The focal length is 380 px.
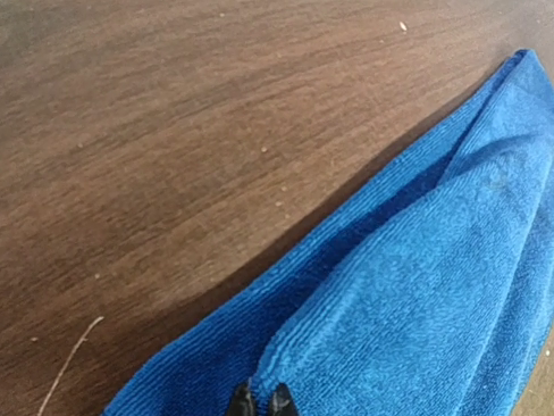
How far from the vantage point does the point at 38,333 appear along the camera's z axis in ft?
0.30

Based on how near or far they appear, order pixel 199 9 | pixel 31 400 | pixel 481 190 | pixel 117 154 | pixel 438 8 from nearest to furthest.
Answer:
pixel 31 400 < pixel 117 154 < pixel 199 9 < pixel 481 190 < pixel 438 8

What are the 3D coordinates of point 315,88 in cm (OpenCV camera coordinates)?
(1.6, -4.9, 15.1)

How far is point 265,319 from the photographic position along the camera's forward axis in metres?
0.12

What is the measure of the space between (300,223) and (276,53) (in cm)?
7.0

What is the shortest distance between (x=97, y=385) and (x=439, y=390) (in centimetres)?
12.4

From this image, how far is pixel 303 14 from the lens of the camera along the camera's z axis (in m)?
0.16

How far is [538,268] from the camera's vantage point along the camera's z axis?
0.571 feet

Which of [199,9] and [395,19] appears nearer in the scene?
[199,9]

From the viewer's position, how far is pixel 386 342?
127 mm

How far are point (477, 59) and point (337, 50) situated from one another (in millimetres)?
123

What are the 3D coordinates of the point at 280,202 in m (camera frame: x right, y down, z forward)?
(0.001, -0.002, 0.132)

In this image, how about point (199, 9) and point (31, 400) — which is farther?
point (199, 9)

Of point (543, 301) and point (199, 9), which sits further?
point (543, 301)

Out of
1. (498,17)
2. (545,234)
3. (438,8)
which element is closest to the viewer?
(545,234)

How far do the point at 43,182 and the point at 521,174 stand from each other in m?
0.22

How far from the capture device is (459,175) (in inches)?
6.60

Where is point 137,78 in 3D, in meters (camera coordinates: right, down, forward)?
(-0.048, -0.045, 0.121)

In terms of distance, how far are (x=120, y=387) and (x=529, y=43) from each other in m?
0.39

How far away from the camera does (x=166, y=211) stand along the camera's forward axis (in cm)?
11.5

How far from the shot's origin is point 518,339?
0.15 metres

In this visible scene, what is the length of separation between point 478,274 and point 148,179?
0.14m

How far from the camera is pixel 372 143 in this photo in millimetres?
157
